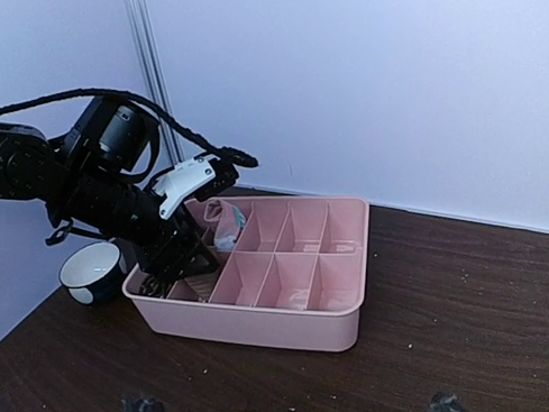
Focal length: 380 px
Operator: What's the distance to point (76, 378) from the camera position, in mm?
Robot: 438
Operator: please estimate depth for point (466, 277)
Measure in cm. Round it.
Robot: 50
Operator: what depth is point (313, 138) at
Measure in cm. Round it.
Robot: 71
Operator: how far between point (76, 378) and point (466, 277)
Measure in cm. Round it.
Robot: 57
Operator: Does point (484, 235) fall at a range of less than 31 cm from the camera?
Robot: no
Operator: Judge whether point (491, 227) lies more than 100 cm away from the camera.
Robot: no
